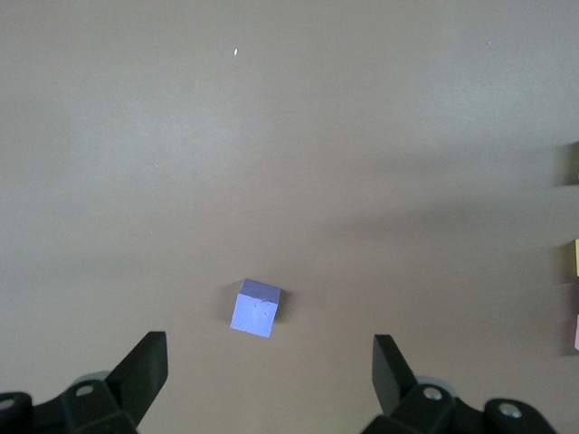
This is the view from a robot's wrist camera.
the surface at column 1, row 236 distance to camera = 571mm
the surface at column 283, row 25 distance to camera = 498mm
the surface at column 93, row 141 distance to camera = 537mm
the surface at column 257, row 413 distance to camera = 633mm
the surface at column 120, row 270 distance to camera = 580mm
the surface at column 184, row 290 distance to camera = 586mm
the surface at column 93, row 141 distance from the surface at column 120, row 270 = 211mm
